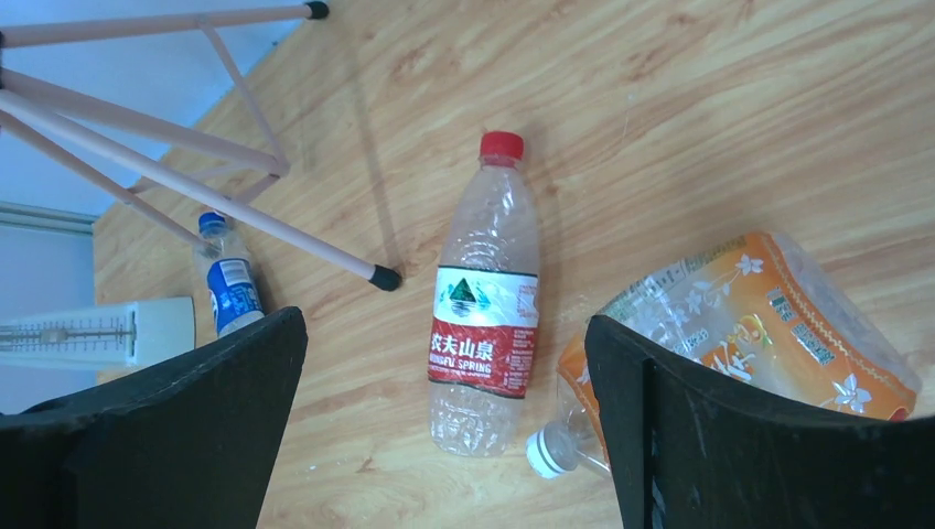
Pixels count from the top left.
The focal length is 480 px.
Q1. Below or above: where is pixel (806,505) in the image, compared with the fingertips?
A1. below

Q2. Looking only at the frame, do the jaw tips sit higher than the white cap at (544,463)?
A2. yes

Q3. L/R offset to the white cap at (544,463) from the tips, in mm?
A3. right 57 mm

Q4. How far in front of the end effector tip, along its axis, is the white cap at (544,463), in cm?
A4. 1.1 cm

